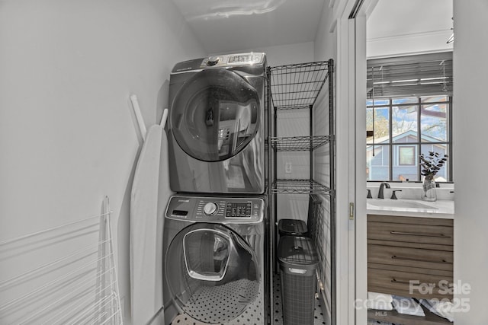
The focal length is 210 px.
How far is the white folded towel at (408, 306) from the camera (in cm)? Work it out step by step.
Opposite edges: (392, 303), (422, 307)
Physical size ≈ 25.3 cm
Size in the image = √((422 − 392)² + (307 − 303)²) = 30 px
Depth = focal length × physical size / size in the image = 210 × 25.3 / 30 = 177.1 cm
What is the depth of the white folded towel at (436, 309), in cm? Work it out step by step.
Opposite edges: (419, 300), (453, 317)
Physical size ≈ 30.6 cm
Size in the image = √((453 − 419)² + (317 − 300)²) = 38 px
Depth = focal length × physical size / size in the image = 210 × 30.6 / 38 = 169.1 cm
